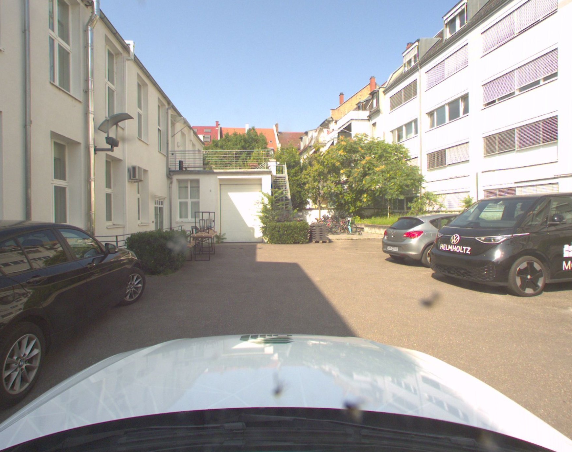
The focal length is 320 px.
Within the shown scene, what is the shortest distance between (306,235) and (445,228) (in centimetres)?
939

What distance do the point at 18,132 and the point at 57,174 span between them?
250 centimetres

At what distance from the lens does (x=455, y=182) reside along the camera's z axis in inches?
864

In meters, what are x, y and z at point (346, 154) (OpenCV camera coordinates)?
(4.56, -5.35, 24.48)

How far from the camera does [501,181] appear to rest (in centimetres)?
1849

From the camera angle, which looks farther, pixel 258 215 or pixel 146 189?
pixel 258 215

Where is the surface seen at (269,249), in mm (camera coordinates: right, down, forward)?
(-708, 973, 13255)

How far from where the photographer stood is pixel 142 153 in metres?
13.3

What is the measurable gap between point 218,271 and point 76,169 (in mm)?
5048

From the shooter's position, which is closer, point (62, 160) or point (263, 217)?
point (62, 160)

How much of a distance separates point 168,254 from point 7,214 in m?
3.31

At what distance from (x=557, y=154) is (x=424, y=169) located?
9.55 meters

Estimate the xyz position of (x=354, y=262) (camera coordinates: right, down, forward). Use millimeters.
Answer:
(2067, 1095, 10045)

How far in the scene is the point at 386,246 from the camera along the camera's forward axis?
989 centimetres

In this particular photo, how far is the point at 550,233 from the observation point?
248 inches

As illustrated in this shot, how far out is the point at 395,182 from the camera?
2226 cm

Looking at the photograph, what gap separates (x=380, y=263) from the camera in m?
9.76

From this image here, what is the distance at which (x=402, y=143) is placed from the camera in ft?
80.4

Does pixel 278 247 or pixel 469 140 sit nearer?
pixel 278 247

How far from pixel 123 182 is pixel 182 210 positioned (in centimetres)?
935

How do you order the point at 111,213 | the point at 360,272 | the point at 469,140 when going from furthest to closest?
the point at 469,140
the point at 111,213
the point at 360,272

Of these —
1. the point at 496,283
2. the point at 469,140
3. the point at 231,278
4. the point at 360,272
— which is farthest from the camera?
the point at 469,140

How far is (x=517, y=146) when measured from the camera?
17531mm
